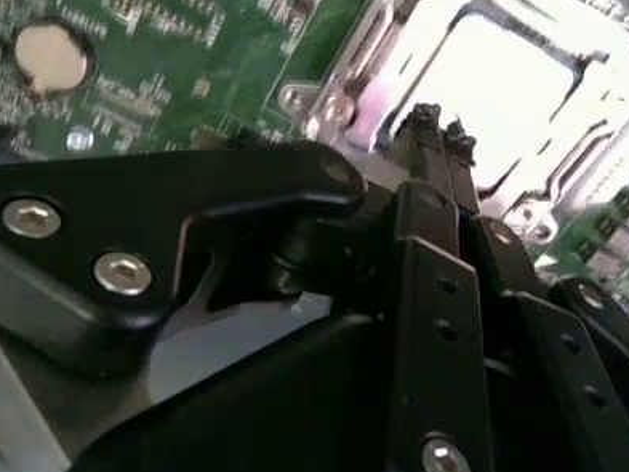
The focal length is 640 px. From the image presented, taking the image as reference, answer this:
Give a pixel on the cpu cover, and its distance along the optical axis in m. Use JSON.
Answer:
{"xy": [367, 58], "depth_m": 0.176}

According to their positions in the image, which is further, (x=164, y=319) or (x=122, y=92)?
(x=122, y=92)

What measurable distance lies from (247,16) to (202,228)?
10.8 centimetres

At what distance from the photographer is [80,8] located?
183 millimetres

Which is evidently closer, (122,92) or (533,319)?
(533,319)

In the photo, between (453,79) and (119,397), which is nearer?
(119,397)

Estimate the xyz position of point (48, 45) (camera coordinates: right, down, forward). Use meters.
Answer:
(-0.075, -0.054, 0.184)

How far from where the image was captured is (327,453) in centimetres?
6.8

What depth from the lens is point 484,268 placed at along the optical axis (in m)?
0.11

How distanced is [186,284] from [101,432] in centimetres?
2.9

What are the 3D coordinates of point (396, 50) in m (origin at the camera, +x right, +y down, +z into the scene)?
(0.023, -0.052, 0.173)

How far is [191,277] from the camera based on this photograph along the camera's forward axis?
96mm

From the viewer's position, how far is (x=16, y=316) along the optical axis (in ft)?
0.24

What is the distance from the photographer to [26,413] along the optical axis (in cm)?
7.1

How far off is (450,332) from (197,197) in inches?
1.56

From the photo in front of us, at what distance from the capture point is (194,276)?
97mm

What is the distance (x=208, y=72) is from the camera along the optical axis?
19.0cm

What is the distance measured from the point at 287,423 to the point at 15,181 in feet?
0.14
